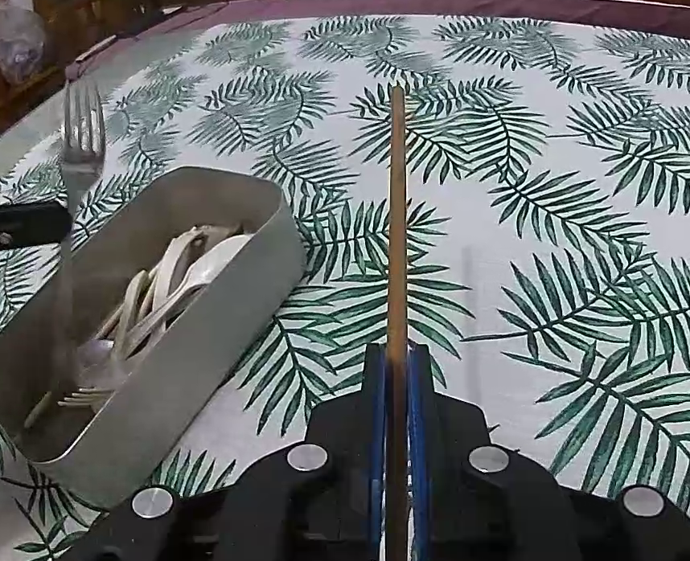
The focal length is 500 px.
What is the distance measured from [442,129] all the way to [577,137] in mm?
111

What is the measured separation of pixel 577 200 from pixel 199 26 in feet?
4.68

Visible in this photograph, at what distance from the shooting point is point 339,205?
35.1cm

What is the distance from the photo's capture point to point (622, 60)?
0.43 metres

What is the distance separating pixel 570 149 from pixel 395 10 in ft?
2.86

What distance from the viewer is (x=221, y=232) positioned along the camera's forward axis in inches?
13.93

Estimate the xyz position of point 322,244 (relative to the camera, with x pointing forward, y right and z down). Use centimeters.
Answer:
(32.5, -1.5, -2.3)

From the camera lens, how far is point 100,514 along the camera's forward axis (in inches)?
8.55

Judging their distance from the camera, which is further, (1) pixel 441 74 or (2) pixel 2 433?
(1) pixel 441 74

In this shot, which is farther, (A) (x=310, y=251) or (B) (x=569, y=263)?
(A) (x=310, y=251)

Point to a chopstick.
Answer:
(397,212)

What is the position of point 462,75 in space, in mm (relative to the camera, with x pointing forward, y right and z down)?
(461, 116, -207)

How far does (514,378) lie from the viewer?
0.23 metres

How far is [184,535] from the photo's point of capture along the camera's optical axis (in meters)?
0.07

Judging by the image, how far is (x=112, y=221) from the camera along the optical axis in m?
0.31

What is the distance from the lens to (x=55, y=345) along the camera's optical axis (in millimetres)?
286

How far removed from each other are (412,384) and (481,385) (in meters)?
0.13

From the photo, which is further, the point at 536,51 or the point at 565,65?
the point at 536,51
